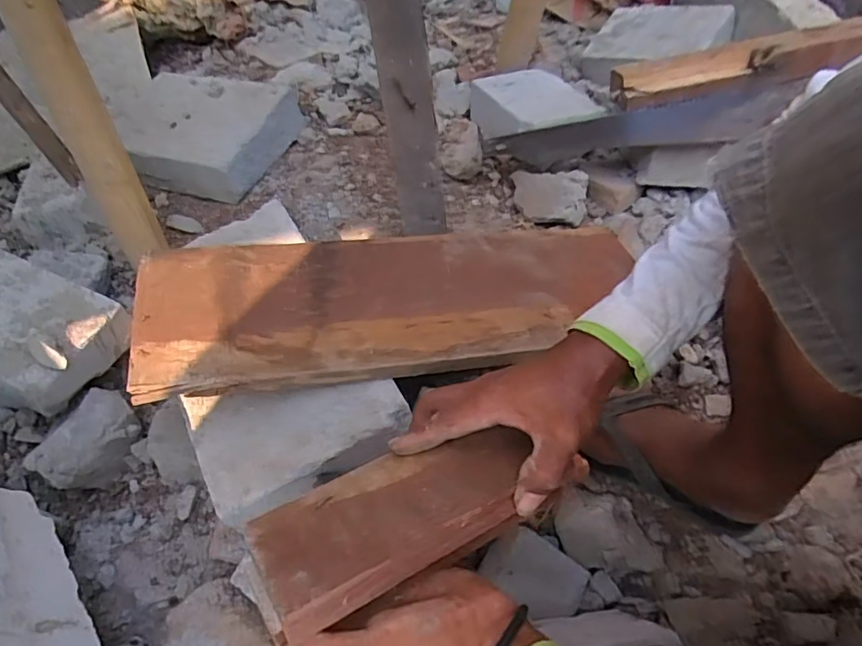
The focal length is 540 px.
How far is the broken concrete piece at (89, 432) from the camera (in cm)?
60.0
